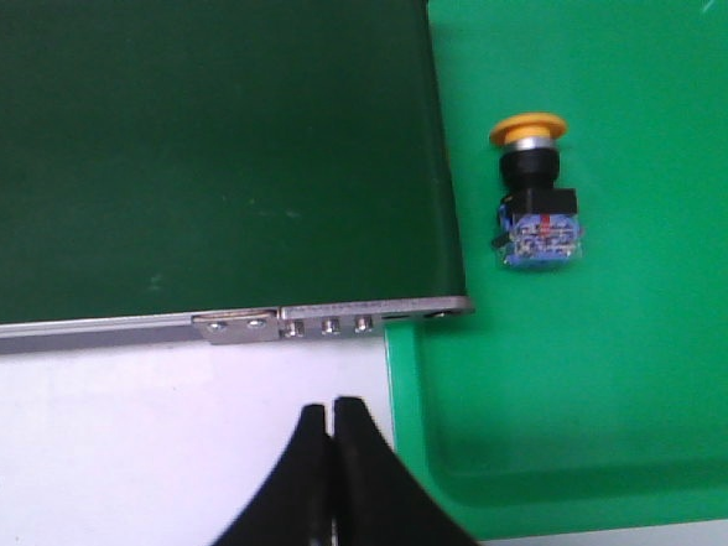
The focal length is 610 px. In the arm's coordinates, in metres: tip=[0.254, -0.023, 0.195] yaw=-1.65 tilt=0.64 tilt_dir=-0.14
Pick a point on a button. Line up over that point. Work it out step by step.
Button: pixel (533, 191)
Spot straight below the gripper: (324, 457)
Offset right in the picture ~ 0.104 m
Offset up in the picture ~ 0.124 m
Picture right, in the arm's axes = (cos(yaw), sin(yaw)) = (cos(-1.65), sin(-1.65)) = (-0.079, -0.997)
Picture up, in the arm's axes = (-sin(yaw), cos(yaw)) = (0.997, -0.079)
Move = offset right * picture right + offset up * picture up = 0.104 * (-0.079, -0.997) + 0.124 * (0.997, -0.079) = (0.115, -0.113) m
New position = tip + move = (0.254, -0.023) + (0.115, -0.113) = (0.369, -0.136) m
Distance to move = sqrt(0.115**2 + (-0.113)**2) = 0.161 m
Lined up before the move (within 0.02 m)? 0.161 >= 0.02, so no
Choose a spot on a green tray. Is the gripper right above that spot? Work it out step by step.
Green tray: pixel (580, 410)
Spot straight below the gripper: (324, 457)
Offset right in the picture ~ 0.129 m
Offset up in the picture ~ 0.020 m
Picture right, in the arm's axes = (cos(yaw), sin(yaw)) = (cos(-1.65), sin(-1.65)) = (-0.079, -0.997)
Picture up, in the arm's axes = (-sin(yaw), cos(yaw)) = (0.997, -0.079)
Move = offset right * picture right + offset up * picture up = 0.129 * (-0.079, -0.997) + 0.020 * (0.997, -0.079) = (0.010, -0.130) m
New position = tip + move = (0.254, -0.023) + (0.010, -0.130) = (0.264, -0.153) m
Distance to move = sqrt(0.010**2 + (-0.130)**2) = 0.130 m
Lined up (within 0.02 m)? 0.130 >= 0.02, so no
